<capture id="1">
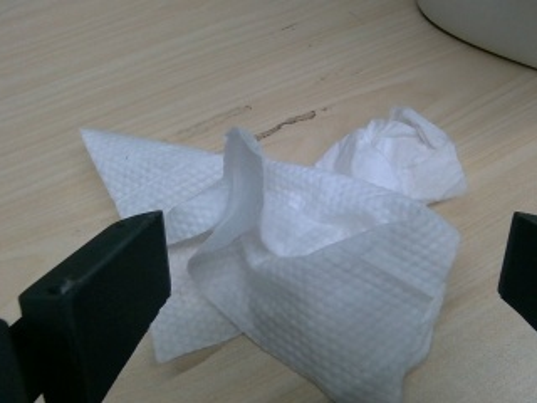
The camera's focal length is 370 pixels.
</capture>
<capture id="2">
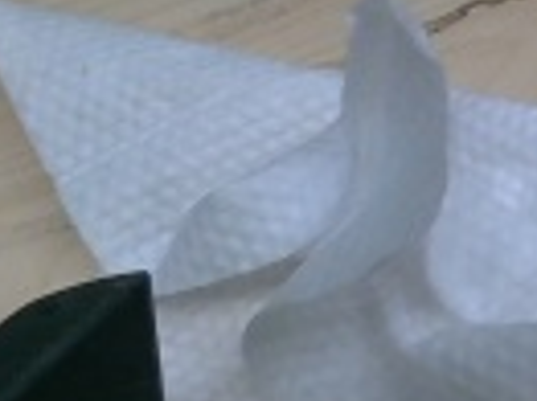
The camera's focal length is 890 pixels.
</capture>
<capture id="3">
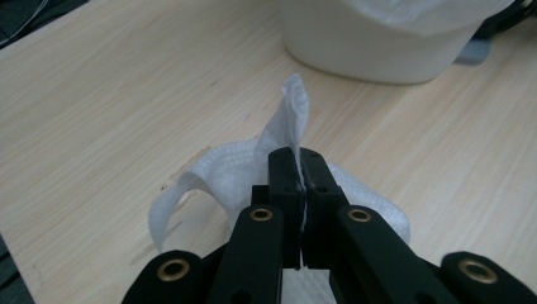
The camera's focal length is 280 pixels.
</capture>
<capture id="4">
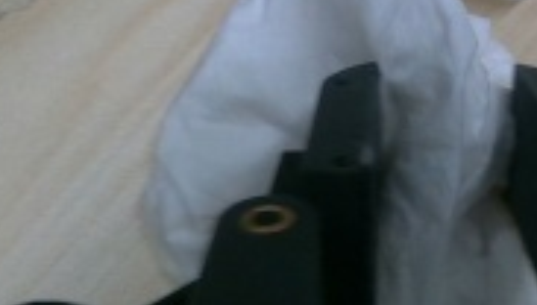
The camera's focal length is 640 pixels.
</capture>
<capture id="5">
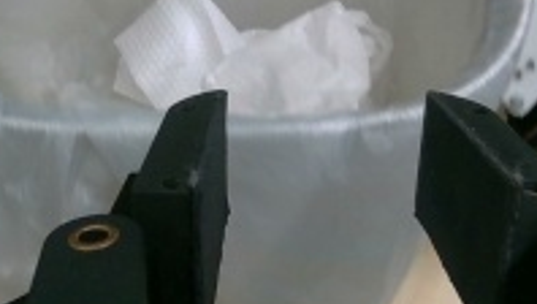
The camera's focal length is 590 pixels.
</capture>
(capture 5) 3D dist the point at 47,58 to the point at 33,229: 14.0 centimetres
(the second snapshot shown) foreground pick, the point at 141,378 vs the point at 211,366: The point at 141,378
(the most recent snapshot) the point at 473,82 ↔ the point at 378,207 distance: 4.2 centimetres
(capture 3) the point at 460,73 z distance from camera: 27.6 centimetres
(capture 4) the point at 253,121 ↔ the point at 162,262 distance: 2.6 centimetres
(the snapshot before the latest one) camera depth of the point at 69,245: 11.8 centimetres
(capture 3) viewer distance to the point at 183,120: 27.1 centimetres
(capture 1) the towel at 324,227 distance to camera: 15.1 centimetres
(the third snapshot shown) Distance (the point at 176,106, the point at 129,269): 15.3 centimetres
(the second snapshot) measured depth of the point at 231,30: 20.8 centimetres
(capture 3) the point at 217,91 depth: 28.5 centimetres
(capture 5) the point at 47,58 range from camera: 27.1 centimetres
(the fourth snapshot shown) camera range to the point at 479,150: 8.9 centimetres
